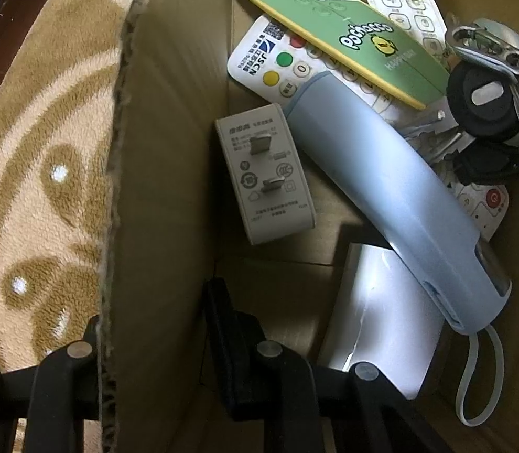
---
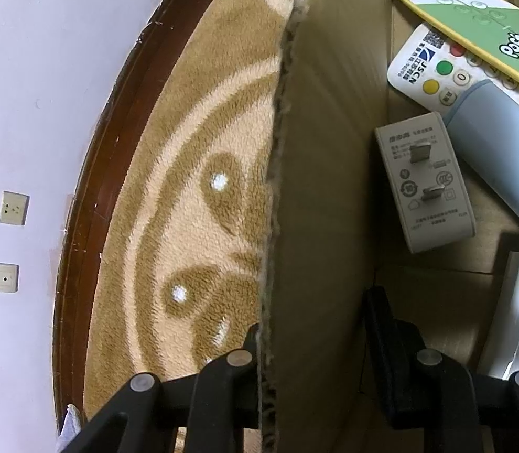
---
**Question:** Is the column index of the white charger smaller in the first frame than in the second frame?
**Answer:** yes

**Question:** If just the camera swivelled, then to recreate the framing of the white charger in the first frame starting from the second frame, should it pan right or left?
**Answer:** right

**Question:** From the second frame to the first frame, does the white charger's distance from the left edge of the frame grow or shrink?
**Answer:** shrink

